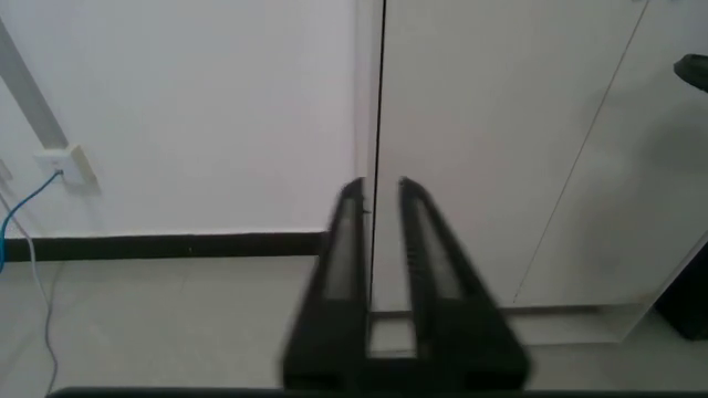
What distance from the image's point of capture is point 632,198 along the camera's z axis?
15.85 inches

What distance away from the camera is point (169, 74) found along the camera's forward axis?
51.7 centimetres

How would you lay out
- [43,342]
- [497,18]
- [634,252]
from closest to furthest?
[497,18], [634,252], [43,342]

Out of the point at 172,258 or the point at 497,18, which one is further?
the point at 172,258

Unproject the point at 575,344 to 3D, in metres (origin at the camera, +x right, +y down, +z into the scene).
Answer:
(0.395, 0.249, 0.625)

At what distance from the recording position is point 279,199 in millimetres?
644

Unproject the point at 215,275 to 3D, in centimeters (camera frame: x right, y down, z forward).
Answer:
(-25.6, 13.8, 68.2)

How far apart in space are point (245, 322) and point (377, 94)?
0.475 m

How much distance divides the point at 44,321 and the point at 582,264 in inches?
33.60

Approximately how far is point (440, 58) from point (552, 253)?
30.4 cm

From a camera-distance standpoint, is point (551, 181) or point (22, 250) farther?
point (22, 250)

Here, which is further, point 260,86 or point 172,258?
point 172,258

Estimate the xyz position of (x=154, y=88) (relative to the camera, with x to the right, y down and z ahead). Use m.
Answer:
(-0.287, -0.166, 0.526)

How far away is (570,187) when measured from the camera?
390mm

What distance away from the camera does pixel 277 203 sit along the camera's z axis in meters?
0.648

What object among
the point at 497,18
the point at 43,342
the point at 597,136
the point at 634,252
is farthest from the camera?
the point at 43,342

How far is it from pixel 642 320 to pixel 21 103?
3.559ft

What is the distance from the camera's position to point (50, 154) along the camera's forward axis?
556 mm

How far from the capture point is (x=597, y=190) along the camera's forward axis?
39.5cm

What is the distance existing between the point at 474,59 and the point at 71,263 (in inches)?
31.14

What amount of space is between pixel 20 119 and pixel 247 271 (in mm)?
421

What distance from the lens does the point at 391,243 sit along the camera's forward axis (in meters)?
0.432

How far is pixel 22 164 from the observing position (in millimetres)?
582
